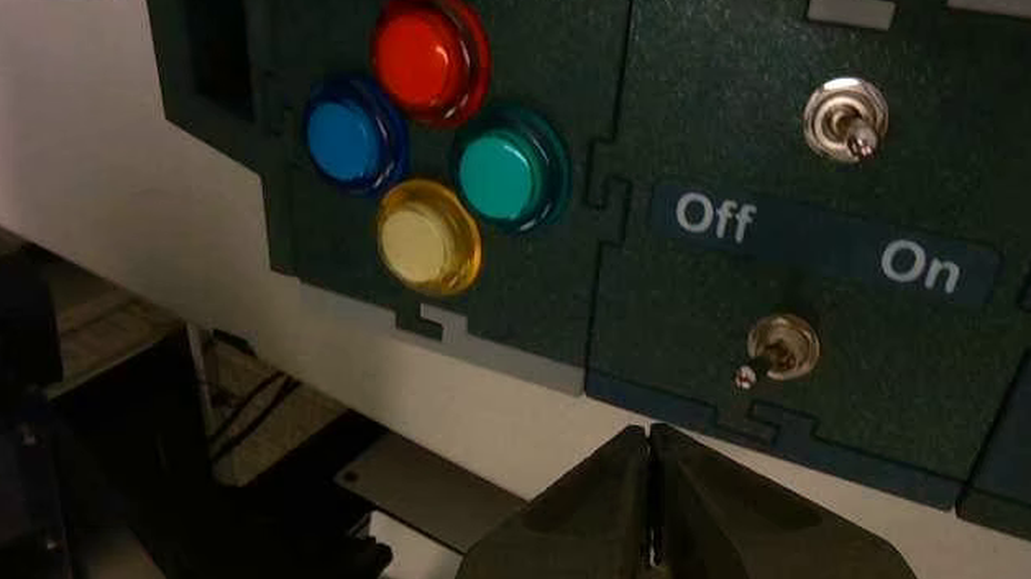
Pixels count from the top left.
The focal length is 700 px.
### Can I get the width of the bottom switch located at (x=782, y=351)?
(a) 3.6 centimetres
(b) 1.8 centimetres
b

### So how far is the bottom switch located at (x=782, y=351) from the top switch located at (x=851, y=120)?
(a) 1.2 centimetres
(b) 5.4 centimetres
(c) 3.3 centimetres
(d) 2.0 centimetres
b

